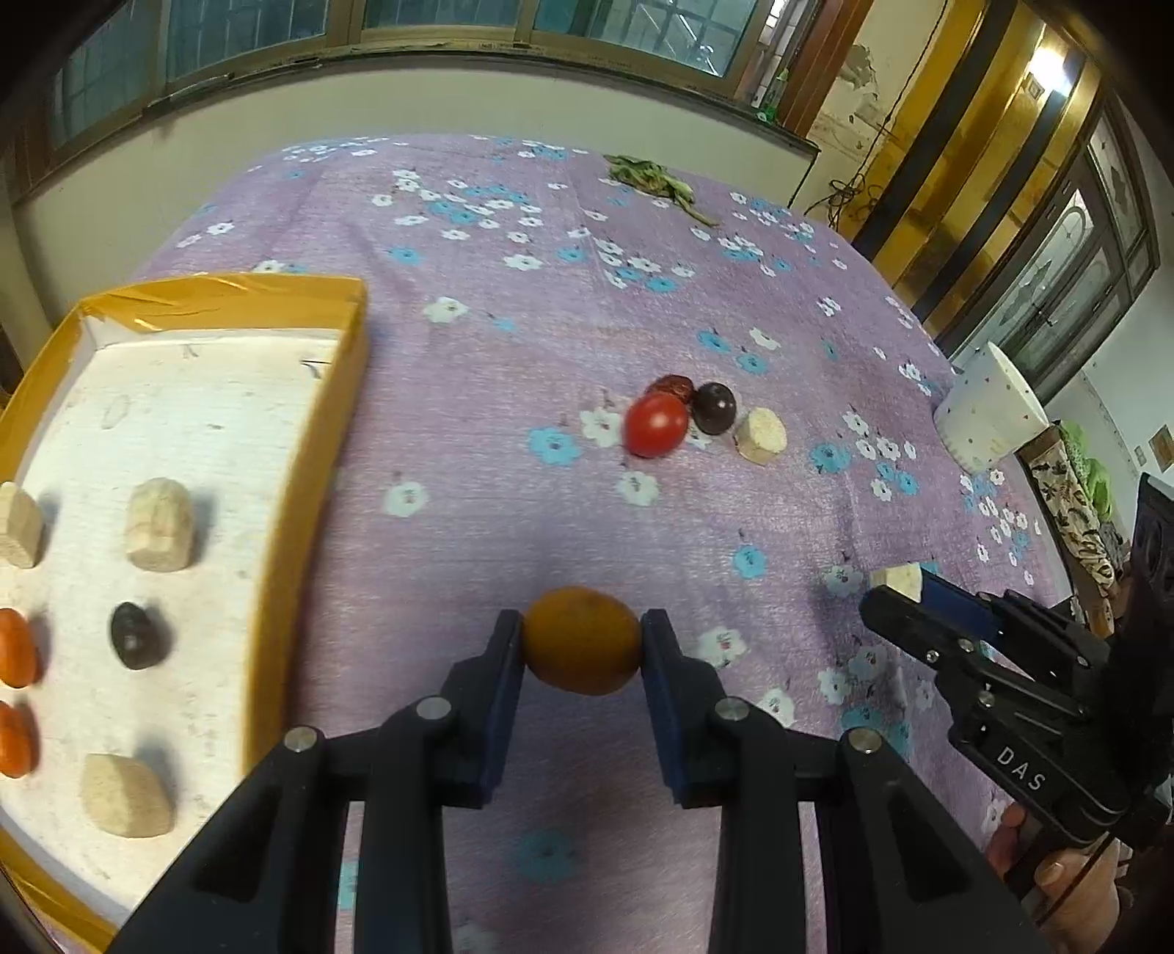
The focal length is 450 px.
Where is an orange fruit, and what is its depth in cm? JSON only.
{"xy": [582, 641], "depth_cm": 10.3}
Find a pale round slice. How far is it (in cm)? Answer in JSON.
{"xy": [761, 435], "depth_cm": 22.4}
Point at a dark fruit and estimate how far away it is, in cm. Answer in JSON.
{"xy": [714, 406], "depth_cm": 22.1}
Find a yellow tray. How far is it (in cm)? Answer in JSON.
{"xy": [323, 434], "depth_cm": 15.2}
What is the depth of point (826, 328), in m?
0.35
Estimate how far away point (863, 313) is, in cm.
40.9
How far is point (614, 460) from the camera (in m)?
0.21
